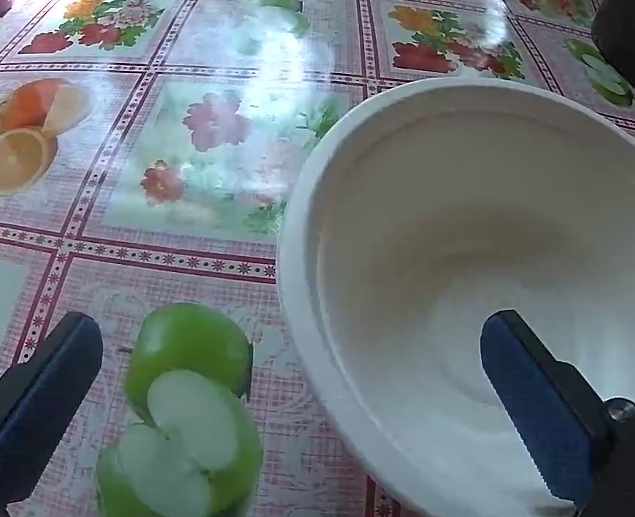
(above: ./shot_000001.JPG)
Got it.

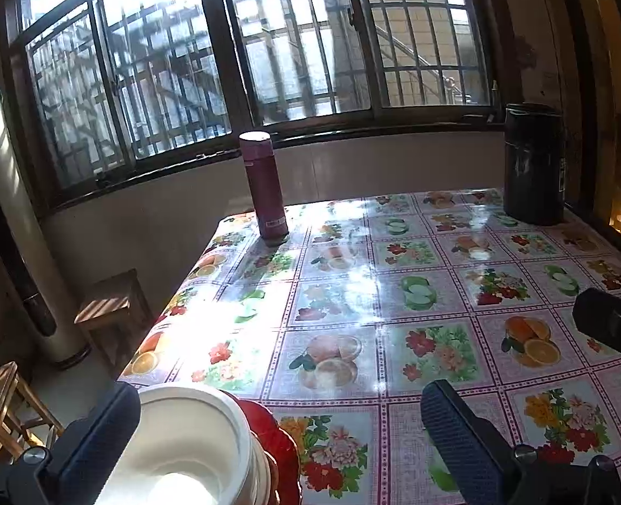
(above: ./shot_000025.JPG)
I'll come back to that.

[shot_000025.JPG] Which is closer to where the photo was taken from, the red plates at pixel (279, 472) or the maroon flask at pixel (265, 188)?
the red plates
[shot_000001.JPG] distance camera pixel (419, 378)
about 0.142 metres
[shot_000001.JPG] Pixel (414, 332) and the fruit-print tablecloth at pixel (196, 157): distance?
about 0.115 metres
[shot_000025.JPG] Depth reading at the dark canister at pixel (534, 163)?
about 0.537 metres
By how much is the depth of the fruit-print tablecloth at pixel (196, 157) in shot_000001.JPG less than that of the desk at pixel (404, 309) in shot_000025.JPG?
0.228 metres
